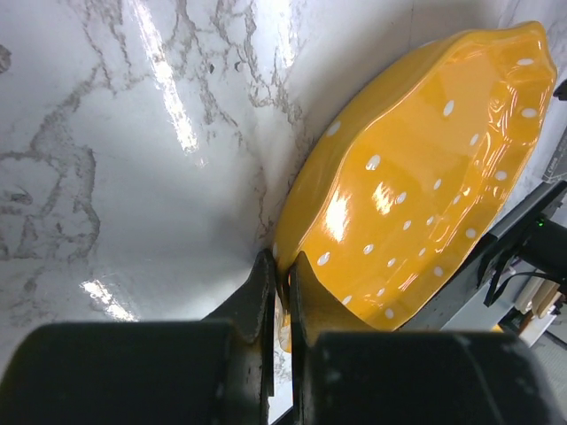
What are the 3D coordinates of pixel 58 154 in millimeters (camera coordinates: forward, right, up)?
(82, -55, 14)

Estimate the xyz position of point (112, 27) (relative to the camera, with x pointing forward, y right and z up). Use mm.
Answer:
(76, -39, 41)

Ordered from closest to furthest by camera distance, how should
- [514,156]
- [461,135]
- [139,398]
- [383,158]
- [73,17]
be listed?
[139,398] < [73,17] < [383,158] < [461,135] < [514,156]

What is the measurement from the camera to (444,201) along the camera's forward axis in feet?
0.726

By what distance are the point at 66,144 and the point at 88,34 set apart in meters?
0.026

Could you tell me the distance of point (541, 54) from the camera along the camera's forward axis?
0.156m

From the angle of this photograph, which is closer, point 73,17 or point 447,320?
point 73,17

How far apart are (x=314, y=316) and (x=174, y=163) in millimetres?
60

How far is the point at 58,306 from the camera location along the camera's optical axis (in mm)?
103

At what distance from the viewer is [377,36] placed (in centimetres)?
12.7

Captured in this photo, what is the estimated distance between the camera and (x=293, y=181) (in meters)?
0.139

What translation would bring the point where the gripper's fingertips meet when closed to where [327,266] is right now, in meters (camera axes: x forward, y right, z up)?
(0.024, 0.021, -0.007)

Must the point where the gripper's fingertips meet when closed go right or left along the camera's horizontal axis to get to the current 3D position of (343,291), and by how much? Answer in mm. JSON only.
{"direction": "right", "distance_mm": 33}

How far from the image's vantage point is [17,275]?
0.298 ft

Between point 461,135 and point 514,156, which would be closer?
point 461,135

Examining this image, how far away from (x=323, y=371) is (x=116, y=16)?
0.274 feet

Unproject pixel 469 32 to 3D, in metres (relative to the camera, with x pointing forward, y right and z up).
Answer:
(0.130, 0.068, 0.069)

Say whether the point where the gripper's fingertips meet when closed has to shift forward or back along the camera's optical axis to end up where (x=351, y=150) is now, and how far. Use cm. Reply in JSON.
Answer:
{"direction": "back", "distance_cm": 3.0}

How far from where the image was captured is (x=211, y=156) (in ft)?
0.358

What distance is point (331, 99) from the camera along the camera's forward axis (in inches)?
5.08

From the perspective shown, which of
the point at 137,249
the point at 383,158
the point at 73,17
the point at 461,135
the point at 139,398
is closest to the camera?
the point at 139,398

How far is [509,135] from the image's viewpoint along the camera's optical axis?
0.694ft

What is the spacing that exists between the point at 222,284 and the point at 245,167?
0.053m

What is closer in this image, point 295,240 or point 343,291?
point 295,240

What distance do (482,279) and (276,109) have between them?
43.6cm

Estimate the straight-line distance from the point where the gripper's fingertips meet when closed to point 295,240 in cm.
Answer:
2.4
